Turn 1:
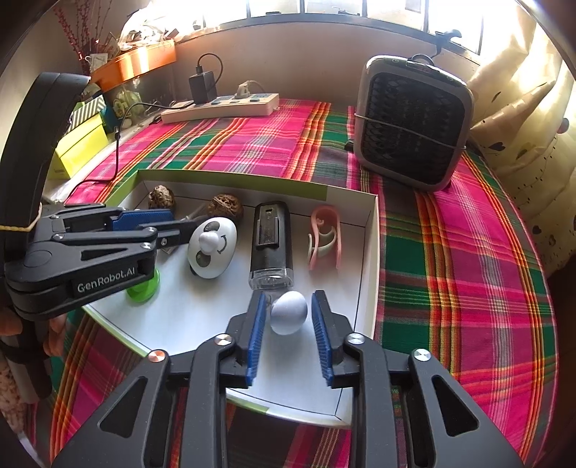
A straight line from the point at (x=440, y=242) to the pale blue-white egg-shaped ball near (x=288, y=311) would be 0.151 m long.
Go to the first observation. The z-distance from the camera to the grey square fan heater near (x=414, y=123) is 0.158 m.
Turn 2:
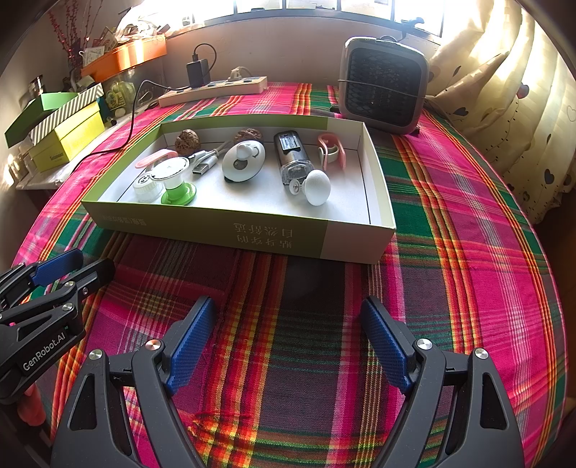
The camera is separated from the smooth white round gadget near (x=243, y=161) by 0.174 m.
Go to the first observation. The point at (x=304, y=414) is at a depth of 0.094 m.
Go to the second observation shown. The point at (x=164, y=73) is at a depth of 0.467 m.
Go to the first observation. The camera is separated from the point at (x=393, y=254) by 0.160 m.
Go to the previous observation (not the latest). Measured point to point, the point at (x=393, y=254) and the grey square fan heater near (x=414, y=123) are 0.124 m apart.
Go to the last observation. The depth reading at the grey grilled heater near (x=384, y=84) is 0.208 m.
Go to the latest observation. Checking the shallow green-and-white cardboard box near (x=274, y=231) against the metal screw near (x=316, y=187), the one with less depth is the shallow green-and-white cardboard box.
